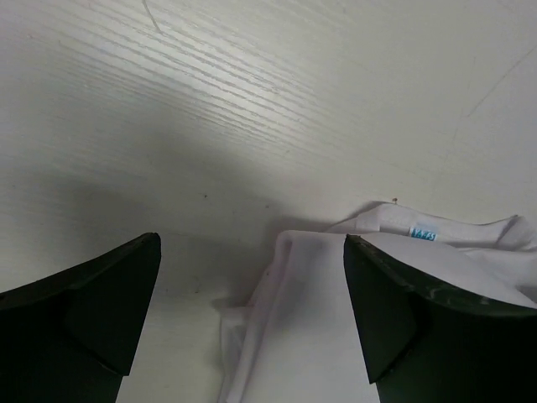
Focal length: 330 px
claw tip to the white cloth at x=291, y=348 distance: 7 cm
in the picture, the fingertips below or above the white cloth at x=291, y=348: above
